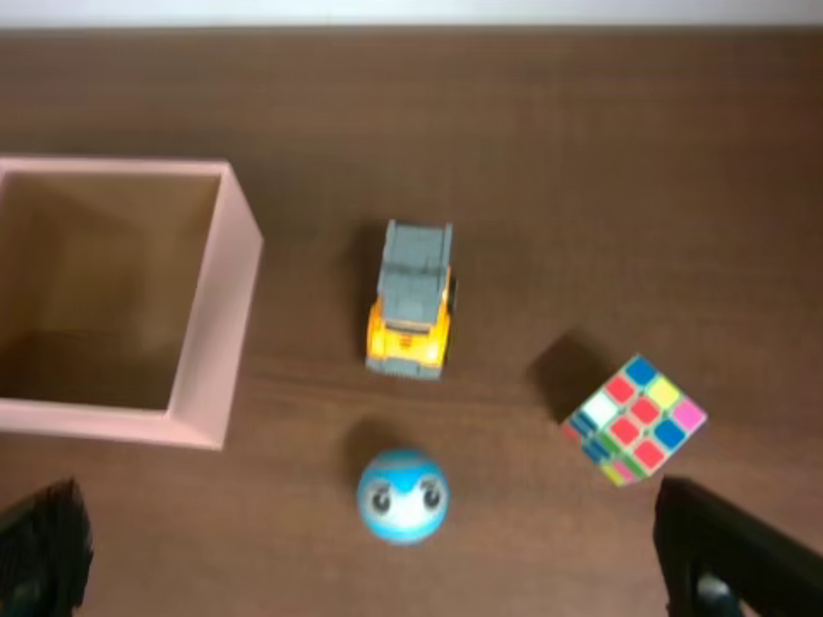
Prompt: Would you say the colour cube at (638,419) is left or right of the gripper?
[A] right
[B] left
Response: A

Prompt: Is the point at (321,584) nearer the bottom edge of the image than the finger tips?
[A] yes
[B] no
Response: A

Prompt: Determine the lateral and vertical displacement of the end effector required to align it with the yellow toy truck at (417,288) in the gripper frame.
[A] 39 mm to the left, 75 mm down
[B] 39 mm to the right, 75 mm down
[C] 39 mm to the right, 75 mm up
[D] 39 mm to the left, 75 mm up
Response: B

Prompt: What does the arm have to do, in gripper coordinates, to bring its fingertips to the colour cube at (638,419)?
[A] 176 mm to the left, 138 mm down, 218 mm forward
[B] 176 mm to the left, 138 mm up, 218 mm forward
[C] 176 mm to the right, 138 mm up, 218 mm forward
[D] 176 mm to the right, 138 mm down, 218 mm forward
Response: D

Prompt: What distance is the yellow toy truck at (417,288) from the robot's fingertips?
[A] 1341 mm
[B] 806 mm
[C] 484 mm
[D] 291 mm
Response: D

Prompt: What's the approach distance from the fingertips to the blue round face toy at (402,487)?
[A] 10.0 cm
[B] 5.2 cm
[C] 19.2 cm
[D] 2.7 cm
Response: C

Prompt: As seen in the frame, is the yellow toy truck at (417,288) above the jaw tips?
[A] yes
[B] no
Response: A

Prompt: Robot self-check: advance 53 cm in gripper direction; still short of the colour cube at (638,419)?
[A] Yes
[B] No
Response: B

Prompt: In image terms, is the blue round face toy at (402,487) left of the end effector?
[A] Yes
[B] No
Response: B

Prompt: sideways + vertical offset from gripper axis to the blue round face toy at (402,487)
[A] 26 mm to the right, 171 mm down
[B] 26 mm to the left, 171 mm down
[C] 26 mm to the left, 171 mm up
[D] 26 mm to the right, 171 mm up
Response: A

